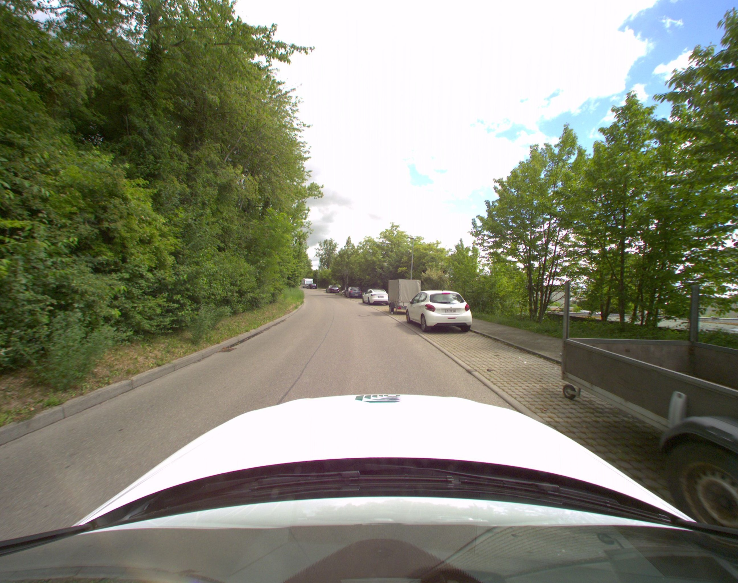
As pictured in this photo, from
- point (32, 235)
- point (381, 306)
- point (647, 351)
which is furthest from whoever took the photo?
point (381, 306)

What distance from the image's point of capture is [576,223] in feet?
30.2

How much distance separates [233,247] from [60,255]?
7.70m

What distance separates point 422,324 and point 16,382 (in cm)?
908

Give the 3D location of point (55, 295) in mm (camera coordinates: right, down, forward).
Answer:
(-4610, 77, 3999)

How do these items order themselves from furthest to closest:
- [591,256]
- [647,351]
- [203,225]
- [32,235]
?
[591,256] → [203,225] → [32,235] → [647,351]

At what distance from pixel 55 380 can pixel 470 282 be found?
55.9 ft

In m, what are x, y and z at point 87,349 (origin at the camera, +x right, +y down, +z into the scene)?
(-3.94, 0.80, 3.80)

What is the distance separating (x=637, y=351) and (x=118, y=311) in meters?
7.55

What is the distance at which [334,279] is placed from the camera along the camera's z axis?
63797 mm

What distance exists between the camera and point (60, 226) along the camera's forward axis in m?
4.17

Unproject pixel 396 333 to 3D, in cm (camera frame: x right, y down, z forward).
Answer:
(80, 151, 979)

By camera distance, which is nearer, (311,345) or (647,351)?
(647,351)

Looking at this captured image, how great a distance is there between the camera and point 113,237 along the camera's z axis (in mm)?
5382

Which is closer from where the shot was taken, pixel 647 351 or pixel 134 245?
pixel 647 351

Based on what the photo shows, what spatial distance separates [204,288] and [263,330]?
3420 mm

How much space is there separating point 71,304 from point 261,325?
22.3ft

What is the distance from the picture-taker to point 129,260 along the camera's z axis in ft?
18.6

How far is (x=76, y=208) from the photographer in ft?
14.9

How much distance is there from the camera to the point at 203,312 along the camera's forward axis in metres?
7.52

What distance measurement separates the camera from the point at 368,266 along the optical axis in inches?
1475

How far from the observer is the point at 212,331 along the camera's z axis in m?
7.78

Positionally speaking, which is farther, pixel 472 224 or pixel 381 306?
pixel 381 306
